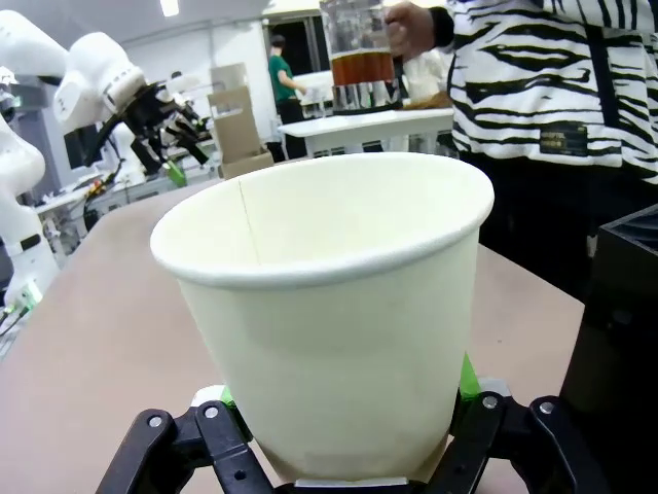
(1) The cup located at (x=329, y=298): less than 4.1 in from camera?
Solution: Yes
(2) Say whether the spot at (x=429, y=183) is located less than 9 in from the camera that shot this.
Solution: Yes
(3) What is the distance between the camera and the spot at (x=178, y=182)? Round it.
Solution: I'd estimate 23 in.
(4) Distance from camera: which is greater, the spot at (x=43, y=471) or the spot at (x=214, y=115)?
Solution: the spot at (x=214, y=115)
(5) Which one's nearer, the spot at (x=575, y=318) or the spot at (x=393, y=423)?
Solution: The spot at (x=393, y=423) is closest.
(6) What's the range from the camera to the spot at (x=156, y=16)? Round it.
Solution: Around 163 in.
